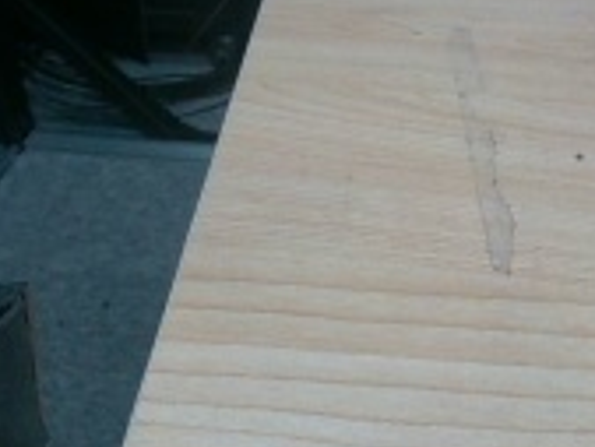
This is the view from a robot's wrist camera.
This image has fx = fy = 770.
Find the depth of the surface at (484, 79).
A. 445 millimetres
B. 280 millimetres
B.
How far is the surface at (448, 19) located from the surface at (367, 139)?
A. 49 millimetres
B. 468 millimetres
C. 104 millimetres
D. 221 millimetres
C.
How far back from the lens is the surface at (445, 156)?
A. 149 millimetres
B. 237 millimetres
B.
